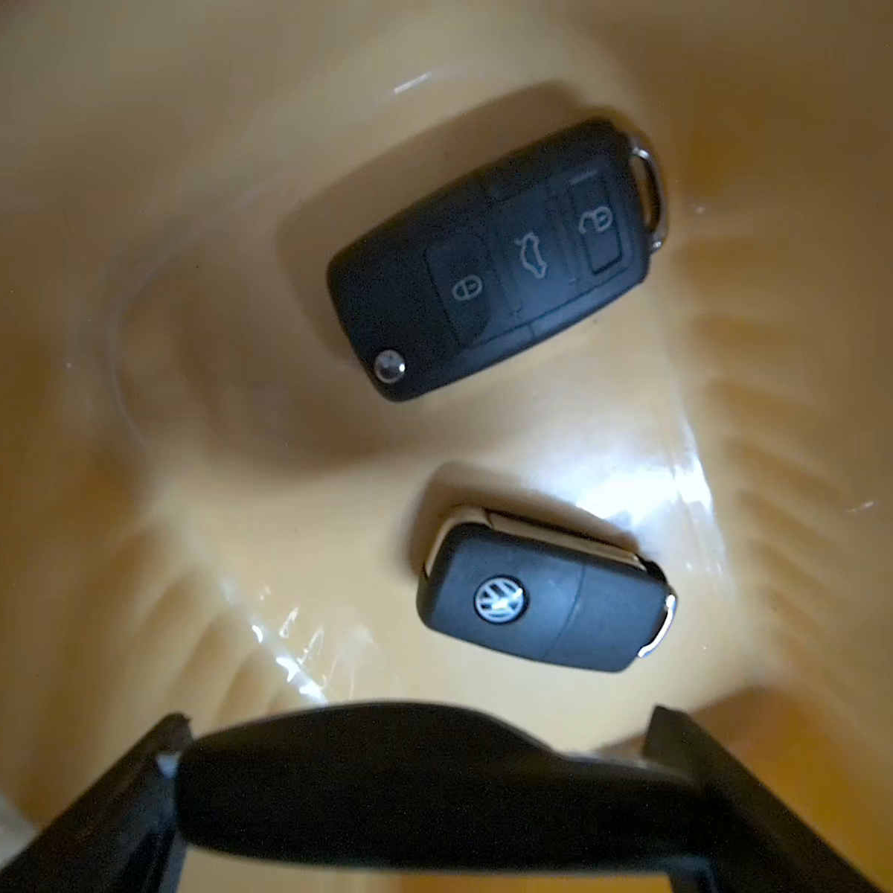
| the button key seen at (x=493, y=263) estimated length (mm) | 74 |
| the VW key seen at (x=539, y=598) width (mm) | 33 |
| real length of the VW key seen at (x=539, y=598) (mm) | 65 |
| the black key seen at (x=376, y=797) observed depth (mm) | 63 |
